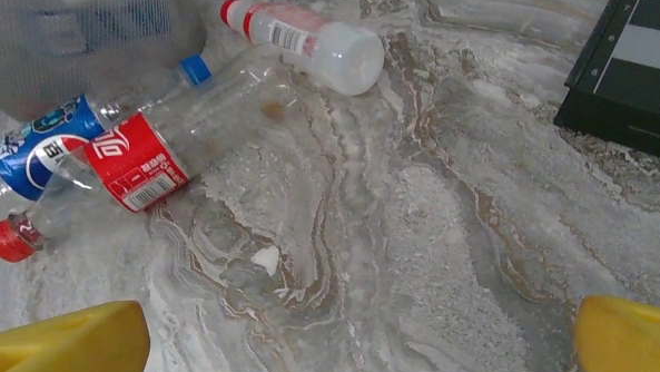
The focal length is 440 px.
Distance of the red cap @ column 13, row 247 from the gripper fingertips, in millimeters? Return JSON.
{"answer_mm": 314}
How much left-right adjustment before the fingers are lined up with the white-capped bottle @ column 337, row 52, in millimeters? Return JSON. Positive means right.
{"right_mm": -15}
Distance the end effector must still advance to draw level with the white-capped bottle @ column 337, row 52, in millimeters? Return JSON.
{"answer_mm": 259}
